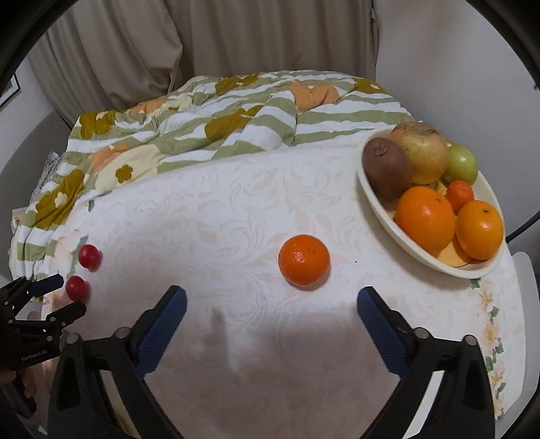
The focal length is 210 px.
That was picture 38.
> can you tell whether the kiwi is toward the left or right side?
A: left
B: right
B: right
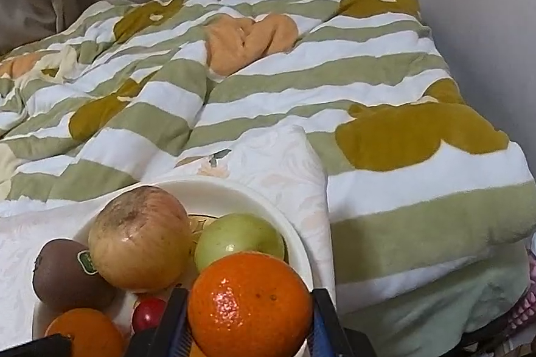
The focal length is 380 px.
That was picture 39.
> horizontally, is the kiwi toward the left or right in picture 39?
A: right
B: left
B: left
